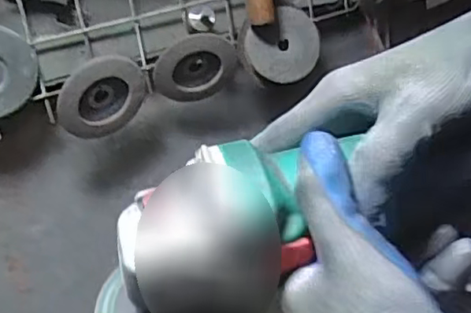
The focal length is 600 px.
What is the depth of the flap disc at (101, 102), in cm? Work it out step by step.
Opposite edges: (58, 95), (147, 95)
Physical span: about 9.2 cm
Span in pixels = 147 - 58 = 89 px
Depth = focal length * physical span / span in pixels = 600 * 9.2 / 89 = 62.0 cm
